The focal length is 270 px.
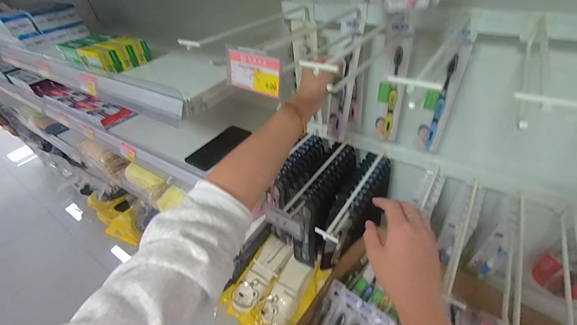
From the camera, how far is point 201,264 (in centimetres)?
23.9

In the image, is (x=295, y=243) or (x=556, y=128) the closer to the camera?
(x=556, y=128)

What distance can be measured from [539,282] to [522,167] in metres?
0.28

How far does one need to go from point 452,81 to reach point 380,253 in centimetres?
30.5

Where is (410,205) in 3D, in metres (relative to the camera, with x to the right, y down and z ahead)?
(0.159, 0.056, 0.348)

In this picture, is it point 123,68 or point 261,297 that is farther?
point 261,297

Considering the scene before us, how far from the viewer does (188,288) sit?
0.790 ft

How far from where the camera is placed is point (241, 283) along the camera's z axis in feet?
3.17

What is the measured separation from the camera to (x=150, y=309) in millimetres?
208

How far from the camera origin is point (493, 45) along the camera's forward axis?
419 millimetres

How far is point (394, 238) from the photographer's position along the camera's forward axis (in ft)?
1.00

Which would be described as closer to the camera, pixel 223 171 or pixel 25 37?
pixel 223 171

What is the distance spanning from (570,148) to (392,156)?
27.5 cm

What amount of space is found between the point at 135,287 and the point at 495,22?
0.52 m

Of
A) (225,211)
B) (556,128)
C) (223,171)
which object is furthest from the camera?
(556,128)

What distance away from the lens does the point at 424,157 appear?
566 mm

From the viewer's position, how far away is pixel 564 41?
0.34 metres

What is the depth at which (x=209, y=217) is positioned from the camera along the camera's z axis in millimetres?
280

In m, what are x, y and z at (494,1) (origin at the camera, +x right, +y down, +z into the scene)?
(0.275, -0.215, 0.357)

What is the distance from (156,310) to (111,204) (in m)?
1.35

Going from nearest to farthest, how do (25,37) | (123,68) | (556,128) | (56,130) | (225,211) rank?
(225,211) → (556,128) → (123,68) → (25,37) → (56,130)

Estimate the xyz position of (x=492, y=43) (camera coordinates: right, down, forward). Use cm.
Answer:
(31.9, -18.6, 41.8)

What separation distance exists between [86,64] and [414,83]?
616 millimetres
